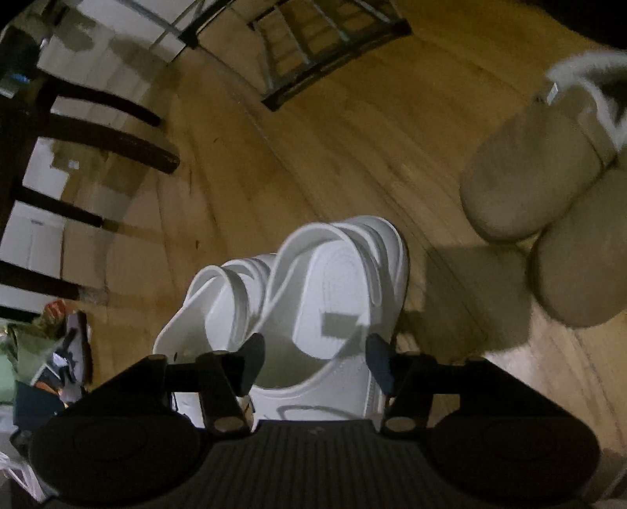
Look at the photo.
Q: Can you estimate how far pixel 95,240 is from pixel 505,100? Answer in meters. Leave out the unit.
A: 1.333
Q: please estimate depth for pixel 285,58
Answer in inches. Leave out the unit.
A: 19.6
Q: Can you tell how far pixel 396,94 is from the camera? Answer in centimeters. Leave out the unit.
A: 31.9
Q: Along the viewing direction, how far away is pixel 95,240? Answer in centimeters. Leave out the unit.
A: 95.1
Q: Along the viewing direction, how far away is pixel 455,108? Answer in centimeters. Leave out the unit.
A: 26.8
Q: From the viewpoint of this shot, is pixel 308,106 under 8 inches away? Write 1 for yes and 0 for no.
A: 0
